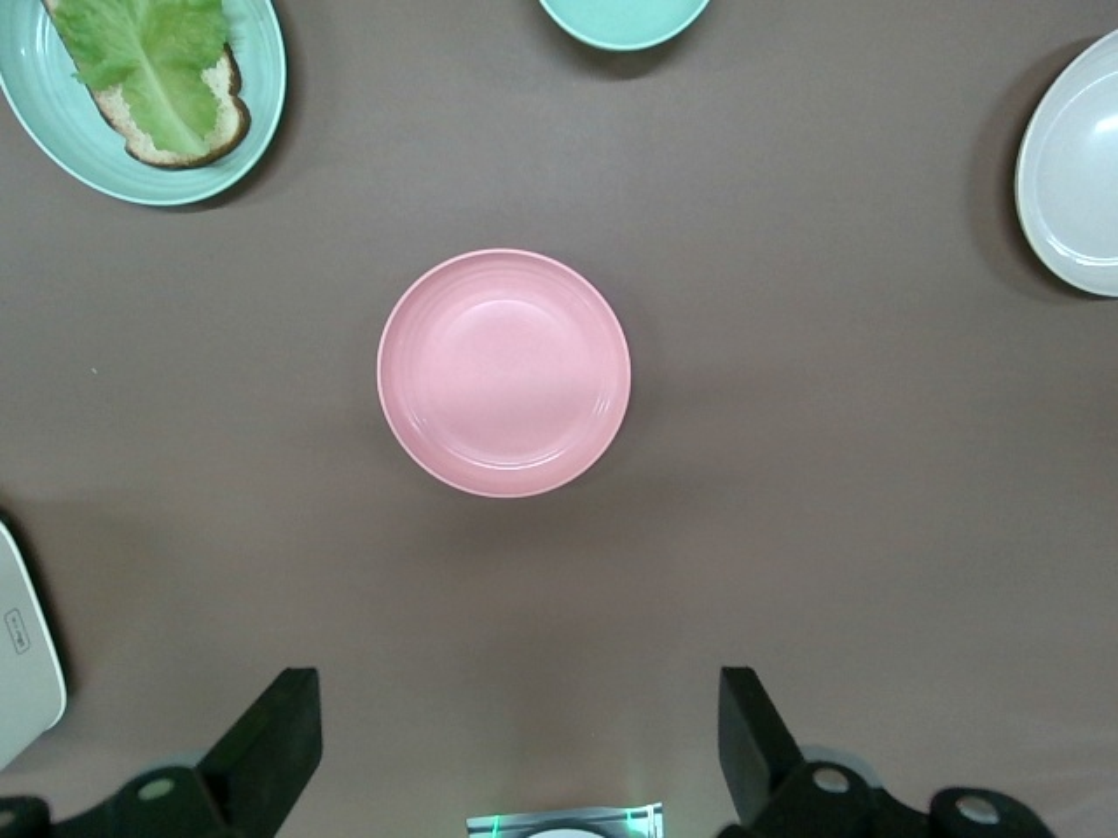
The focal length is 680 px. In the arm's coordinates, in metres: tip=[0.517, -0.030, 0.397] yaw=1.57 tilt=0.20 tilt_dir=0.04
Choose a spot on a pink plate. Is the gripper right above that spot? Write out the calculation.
Pink plate: at (502, 365)
Where the gripper would land: (546, 365)
Error right in the picture ≈ -0.036 m
Error up in the picture ≈ 0.000 m
Picture right, in the arm's axes = (cos(yaw), sin(yaw)) = (cos(1.57), sin(1.57)) = (0.001, 1.000)
Picture up, in the arm's axes = (-sin(yaw), cos(yaw)) = (-1.000, 0.001)
Move = error right × picture right + error up × picture up = -0.036 × (0.001, 1.000) + 0.000 × (-1.000, 0.001) = (0.000, -0.036) m
Goal = tip + move = (0.517, -0.030) + (0.000, -0.036) = (0.517, -0.066) m
Distance to move = √(0.000² + (-0.036)²) = 0.036 m
Lined up (within 0.02 m)? 0.036 ≥ 0.02, so no
